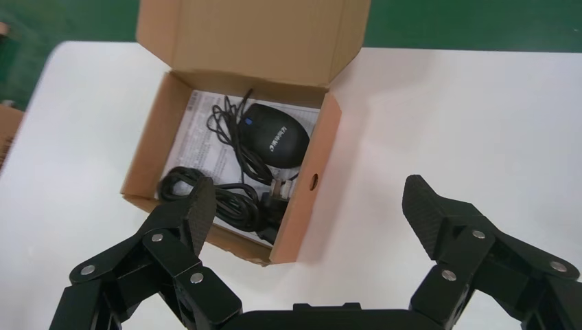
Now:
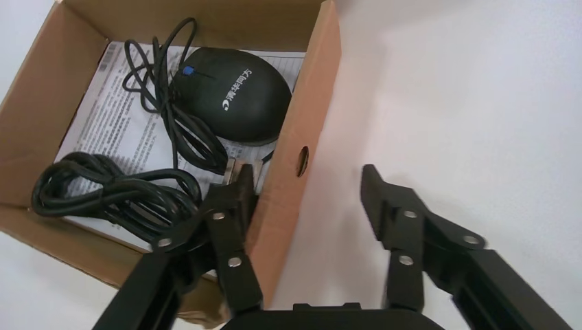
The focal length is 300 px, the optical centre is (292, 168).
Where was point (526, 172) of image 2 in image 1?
[441, 190]
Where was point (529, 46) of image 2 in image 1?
[450, 114]
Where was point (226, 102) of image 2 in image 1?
[271, 147]
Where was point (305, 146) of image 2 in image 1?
[316, 173]
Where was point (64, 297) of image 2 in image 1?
hidden
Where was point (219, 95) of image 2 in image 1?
[268, 141]
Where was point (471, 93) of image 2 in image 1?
[415, 142]
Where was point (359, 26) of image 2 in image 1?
[353, 93]
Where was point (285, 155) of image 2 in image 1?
[304, 178]
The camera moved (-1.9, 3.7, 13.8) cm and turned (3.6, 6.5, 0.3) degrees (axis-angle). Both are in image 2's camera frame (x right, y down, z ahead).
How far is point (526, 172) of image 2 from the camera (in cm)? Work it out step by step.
Match in image 1: (441, 190)
Lens distortion: small
Without the rotation = (441, 190) rotated by (-3.6, -6.5, -0.3) degrees = (402, 207)
Shift in x = 402 - 526 = -124 px
Pixels from centre = 402 - 292 = 110 px
Depth = (focal length * move right - pixels from centre * move ahead) / shift = (300 * (-1.9) - 110 * 13.8) / (-124) = (-570 - 1518) / (-124) = -2088 / (-124) = 16.8 cm
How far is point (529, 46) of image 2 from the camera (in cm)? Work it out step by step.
Match in image 1: (450, 114)
Lens distortion: small
Without the rotation = (450, 114) rotated by (-3.6, -6.5, -0.3) degrees = (407, 135)
Shift in x = 407 - 529 = -122 px
Pixels from centre = 407 - 292 = 115 px
Depth = (focal length * move right - pixels from centre * move ahead) / shift = (300 * (-1.9) - 115 * 13.8) / (-122) = (-570 - 1587) / (-122) = -2157 / (-122) = 17.7 cm
